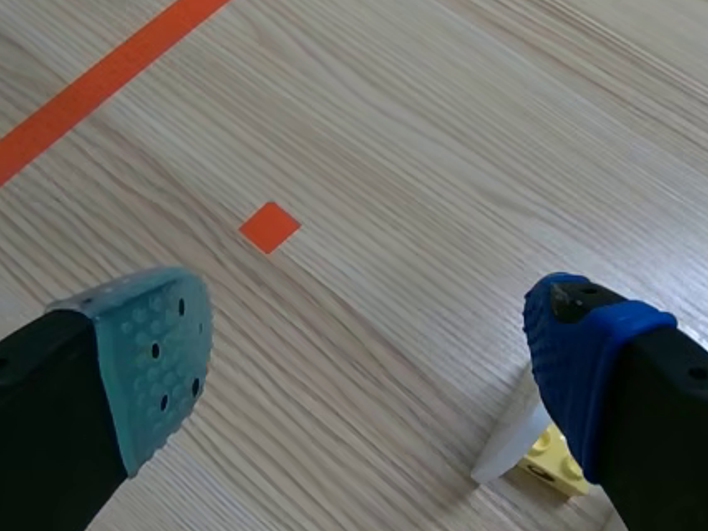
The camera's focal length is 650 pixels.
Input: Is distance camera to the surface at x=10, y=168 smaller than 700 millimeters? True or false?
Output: True.
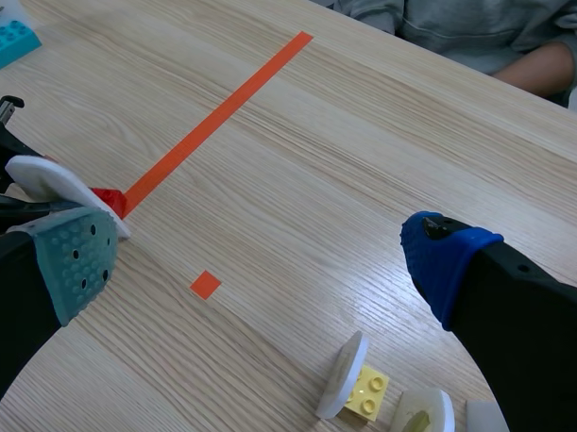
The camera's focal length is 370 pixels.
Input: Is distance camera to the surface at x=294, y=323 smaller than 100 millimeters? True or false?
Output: False.
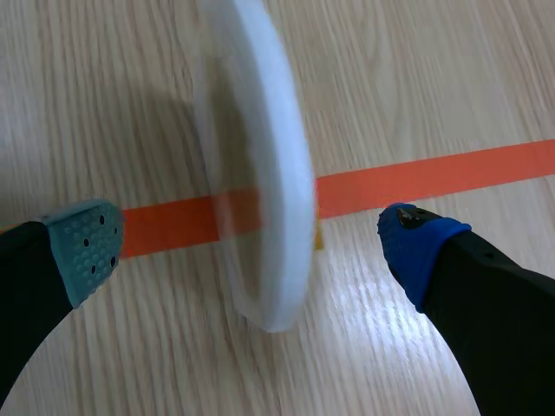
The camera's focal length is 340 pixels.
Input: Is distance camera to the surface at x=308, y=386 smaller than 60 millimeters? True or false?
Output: False.
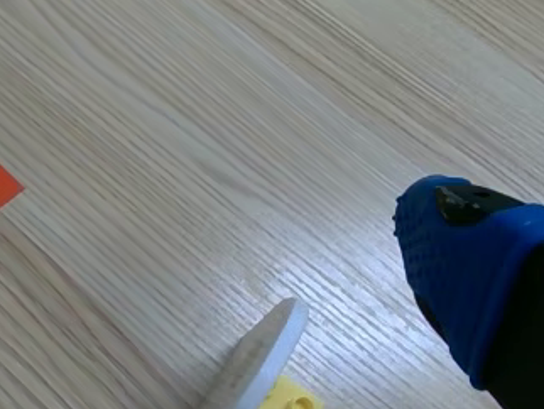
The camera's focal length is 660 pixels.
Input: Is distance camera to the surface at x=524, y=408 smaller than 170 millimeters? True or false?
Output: True.
